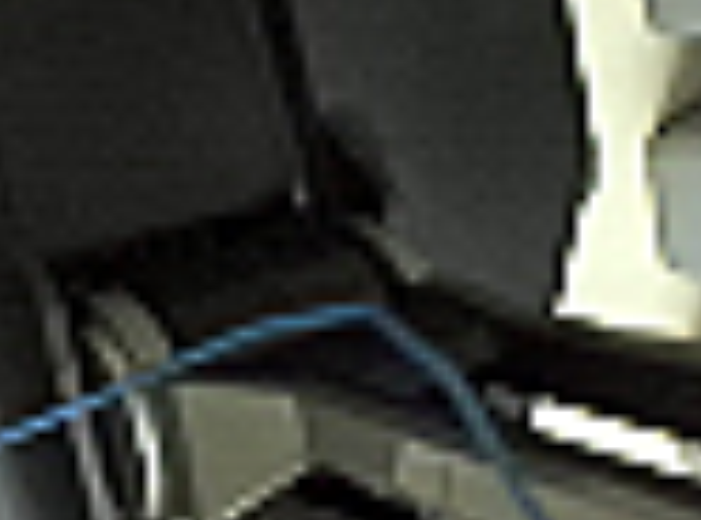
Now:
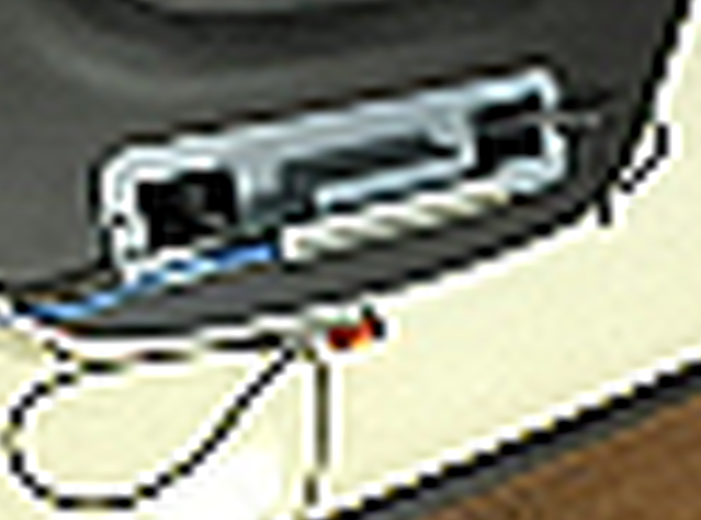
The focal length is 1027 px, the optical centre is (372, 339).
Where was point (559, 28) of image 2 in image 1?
hidden
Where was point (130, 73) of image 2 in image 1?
out of view
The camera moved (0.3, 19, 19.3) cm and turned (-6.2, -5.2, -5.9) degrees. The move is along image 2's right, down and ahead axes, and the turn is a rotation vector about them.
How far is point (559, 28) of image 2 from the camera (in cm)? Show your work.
Match in image 1: hidden, so can't triangulate
Estimated depth ≈ 47.3 cm
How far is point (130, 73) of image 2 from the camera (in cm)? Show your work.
Match in image 1: out of view, so can't triangulate
Estimated depth ≈ 38.5 cm
